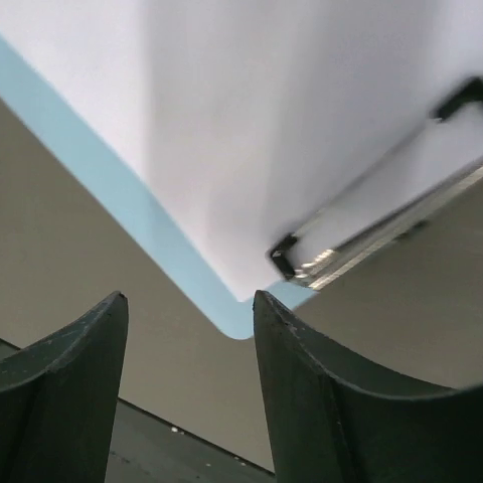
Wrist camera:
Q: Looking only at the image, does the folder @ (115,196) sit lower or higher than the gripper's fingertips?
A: higher
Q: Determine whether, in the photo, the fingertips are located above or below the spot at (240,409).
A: above
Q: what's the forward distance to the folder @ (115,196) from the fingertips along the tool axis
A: around 0.077 metres
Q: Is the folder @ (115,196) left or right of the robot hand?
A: left
